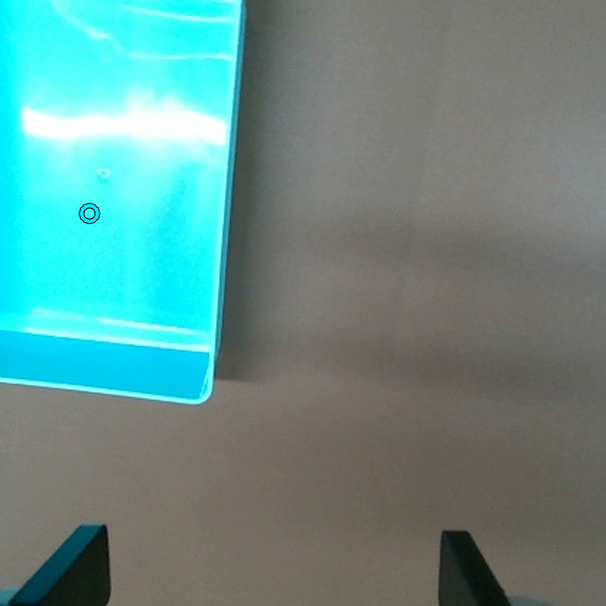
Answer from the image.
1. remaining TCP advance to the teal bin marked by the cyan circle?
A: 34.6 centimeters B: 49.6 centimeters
A
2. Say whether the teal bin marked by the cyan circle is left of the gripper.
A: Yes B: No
A
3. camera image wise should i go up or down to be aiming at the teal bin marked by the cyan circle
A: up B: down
A
